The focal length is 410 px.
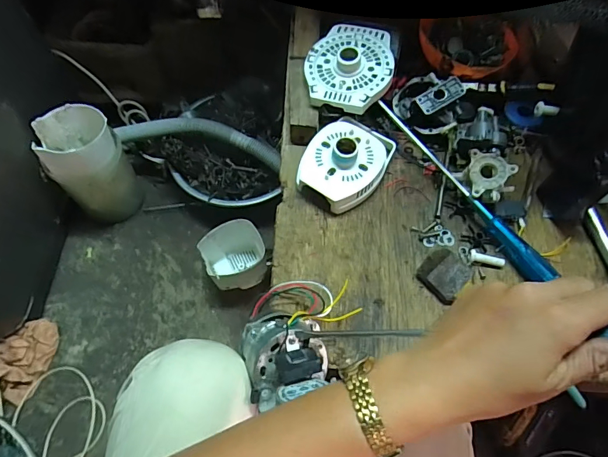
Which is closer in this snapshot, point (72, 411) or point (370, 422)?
point (370, 422)

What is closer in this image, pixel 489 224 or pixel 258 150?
pixel 489 224

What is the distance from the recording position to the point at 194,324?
80.0 cm

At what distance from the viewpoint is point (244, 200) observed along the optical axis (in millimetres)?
833

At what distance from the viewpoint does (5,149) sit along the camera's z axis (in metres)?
0.672

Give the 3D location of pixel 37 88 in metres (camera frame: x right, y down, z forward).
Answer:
(-0.477, -0.250, 0.736)

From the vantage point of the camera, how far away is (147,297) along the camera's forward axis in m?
0.817

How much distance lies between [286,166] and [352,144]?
0.099 meters

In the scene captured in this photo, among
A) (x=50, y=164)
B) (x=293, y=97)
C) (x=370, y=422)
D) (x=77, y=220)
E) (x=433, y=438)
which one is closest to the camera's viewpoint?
(x=370, y=422)

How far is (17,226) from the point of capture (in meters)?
0.716

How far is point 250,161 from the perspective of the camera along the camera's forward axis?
2.697 ft

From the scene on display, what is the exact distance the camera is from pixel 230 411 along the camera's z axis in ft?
1.135

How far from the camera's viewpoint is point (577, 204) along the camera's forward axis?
0.476 meters

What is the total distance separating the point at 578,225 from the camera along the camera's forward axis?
0.525 meters

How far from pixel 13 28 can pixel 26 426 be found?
2.194 feet

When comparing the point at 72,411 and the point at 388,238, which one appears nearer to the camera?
the point at 388,238

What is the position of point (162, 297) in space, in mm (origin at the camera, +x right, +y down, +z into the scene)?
(-280, 136, 813)

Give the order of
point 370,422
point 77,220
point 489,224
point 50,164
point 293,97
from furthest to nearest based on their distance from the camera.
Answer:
point 77,220 → point 50,164 → point 293,97 → point 489,224 → point 370,422

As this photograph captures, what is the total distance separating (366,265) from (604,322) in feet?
0.930

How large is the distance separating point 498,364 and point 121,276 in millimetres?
769

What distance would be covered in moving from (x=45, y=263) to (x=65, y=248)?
0.075m

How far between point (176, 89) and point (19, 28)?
0.299m

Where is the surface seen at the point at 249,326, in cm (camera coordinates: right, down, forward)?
(-5.2, 9.4, 39.1)
